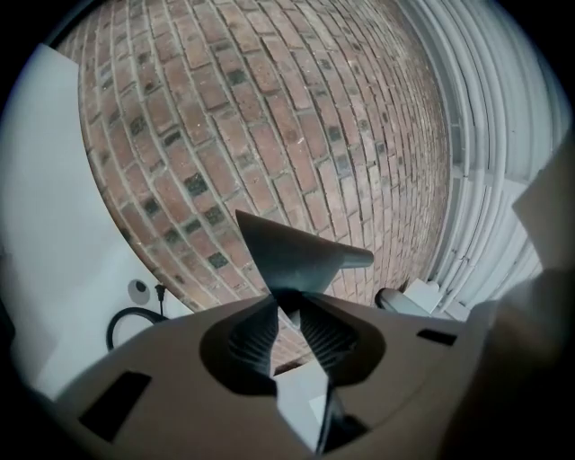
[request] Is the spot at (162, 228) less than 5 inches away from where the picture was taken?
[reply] no
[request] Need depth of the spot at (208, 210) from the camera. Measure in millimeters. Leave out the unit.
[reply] 267
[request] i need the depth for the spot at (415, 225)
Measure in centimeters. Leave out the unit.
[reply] 61.2
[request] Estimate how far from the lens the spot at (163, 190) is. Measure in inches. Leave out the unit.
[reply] 8.5
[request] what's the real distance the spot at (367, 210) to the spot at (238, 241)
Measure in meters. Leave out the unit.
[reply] 0.414
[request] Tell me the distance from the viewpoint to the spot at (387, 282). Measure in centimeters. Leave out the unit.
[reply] 73.2
